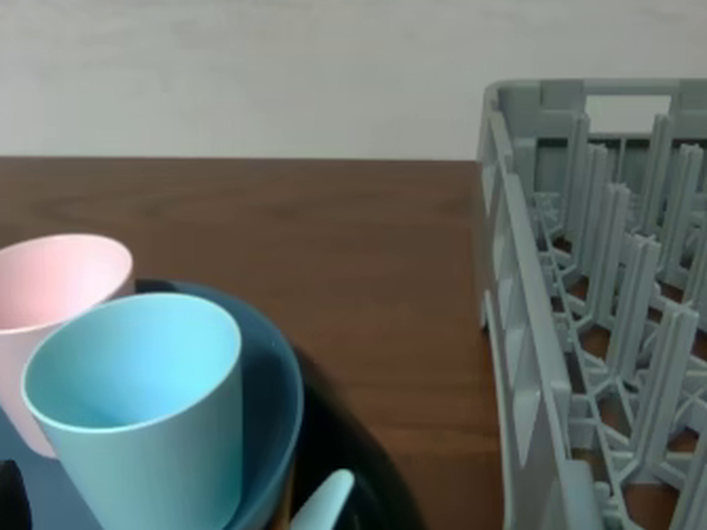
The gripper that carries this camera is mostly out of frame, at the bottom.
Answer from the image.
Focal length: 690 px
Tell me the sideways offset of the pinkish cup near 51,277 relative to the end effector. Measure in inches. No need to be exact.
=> 6 inches left
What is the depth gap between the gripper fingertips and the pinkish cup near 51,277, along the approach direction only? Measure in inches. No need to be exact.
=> 8 inches
